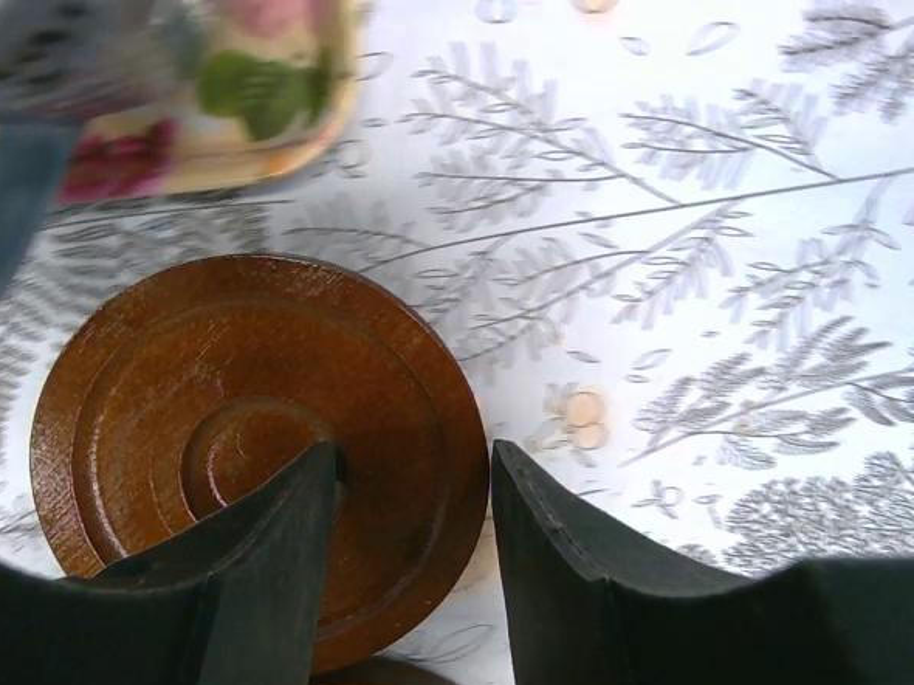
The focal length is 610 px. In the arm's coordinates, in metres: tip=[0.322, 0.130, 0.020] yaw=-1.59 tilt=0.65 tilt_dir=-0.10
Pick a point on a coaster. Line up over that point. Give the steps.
Coaster: at (203, 378)
Where the gripper would land: (413, 456)
Error right in the image ≈ -0.048 m
Error up in the image ≈ 0.021 m
Image right, in the arm's axes = (cos(yaw), sin(yaw)) = (cos(-1.59), sin(-1.59)) = (-0.019, -1.000)
Image up, in the arm's axes = (-sin(yaw), cos(yaw)) = (1.000, -0.019)
Move = error right × image right + error up × image up = -0.048 × (-0.019, -1.000) + 0.021 × (1.000, -0.019) = (0.022, 0.048) m
Goal = tip + move = (0.322, 0.130) + (0.022, 0.048) = (0.344, 0.178) m
Distance to move = √(0.022² + 0.048²) = 0.053 m
Lined up already (within 0.02 m)? 0.053 ≥ 0.02, so no
